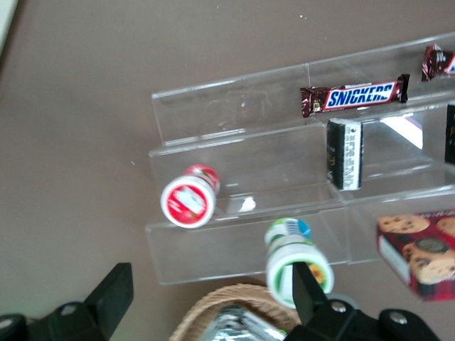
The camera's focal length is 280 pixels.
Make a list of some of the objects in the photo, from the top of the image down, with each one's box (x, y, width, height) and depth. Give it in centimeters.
1. Snickers chocolate bar: [422, 45, 33, 37], 36.3 cm
2. Snickers chocolate bar: [301, 75, 109, 42], 38.5 cm
3. white red plastic bottle: [161, 165, 59, 64], 28.9 cm
4. red cookie box: [377, 209, 78, 92], 23.9 cm
5. woven wicker basket: [170, 284, 130, 57], 45.4 cm

